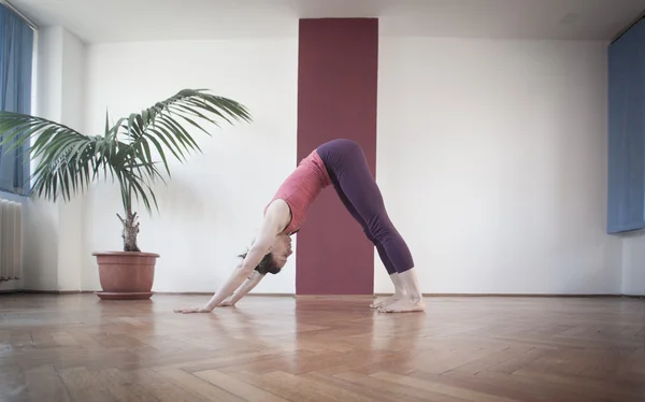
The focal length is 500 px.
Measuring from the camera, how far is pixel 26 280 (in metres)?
4.59

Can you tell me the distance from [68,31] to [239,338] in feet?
15.0

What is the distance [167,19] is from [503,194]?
11.9ft

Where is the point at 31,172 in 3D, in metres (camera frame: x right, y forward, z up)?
(-2.71, 4.64, 0.27)

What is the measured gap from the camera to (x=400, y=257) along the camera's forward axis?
242 cm

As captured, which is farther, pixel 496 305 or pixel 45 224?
pixel 45 224

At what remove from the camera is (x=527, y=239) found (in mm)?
4910

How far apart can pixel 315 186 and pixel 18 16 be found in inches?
143

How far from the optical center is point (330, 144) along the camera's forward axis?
2588 mm

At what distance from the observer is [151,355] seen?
1.13m

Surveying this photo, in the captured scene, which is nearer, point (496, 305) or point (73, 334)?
point (73, 334)

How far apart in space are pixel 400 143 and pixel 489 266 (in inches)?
58.2

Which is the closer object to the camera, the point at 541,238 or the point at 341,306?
the point at 341,306

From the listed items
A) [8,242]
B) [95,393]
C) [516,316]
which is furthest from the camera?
[8,242]

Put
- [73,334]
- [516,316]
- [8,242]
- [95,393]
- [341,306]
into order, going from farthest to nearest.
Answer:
[8,242] → [341,306] → [516,316] → [73,334] → [95,393]

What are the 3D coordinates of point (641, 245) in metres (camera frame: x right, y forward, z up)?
(3.00, 4.69, -0.42)

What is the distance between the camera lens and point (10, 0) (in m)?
4.28

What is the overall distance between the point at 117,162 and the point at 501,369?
133 inches

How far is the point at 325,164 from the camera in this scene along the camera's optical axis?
258cm

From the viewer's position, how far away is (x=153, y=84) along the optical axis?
16.4 ft

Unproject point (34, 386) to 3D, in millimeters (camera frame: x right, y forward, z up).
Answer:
(-473, 820, -305)

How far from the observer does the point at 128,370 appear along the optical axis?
3.15 feet

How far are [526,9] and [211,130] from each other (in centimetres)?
310
